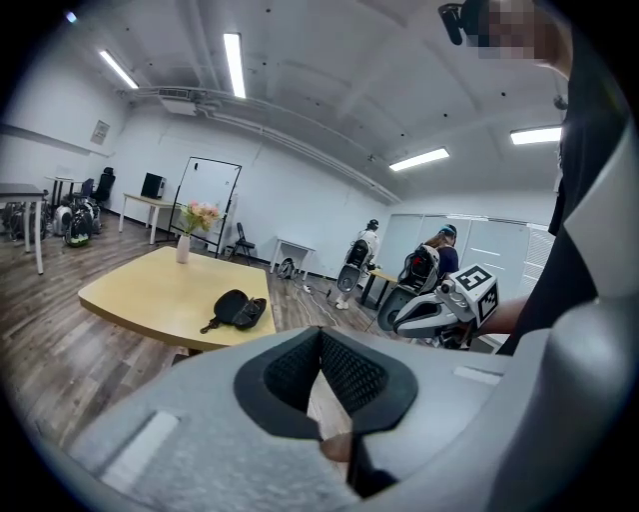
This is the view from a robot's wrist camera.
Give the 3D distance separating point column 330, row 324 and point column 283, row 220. 2.57 m
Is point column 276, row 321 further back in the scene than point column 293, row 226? No
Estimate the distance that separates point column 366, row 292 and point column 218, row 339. 3.32 m
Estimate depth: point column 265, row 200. 3.32 m
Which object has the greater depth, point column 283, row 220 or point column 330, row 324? Point column 283, row 220
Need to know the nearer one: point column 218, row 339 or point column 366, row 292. Point column 218, row 339
